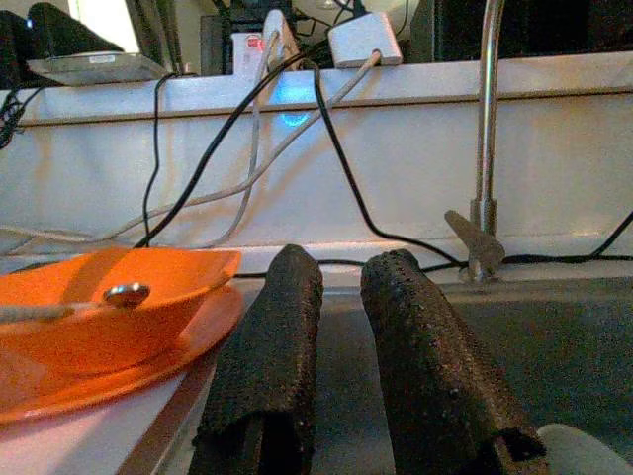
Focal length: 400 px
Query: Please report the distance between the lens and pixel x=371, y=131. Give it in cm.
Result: 45.5 centimetres.
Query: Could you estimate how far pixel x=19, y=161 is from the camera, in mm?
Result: 487 millimetres.
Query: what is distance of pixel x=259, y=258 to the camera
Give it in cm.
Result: 47.9 centimetres.
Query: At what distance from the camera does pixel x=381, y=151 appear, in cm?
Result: 45.8 centimetres.
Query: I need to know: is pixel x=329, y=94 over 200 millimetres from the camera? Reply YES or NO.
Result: YES.
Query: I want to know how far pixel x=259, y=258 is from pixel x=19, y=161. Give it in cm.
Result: 31.9 centimetres.
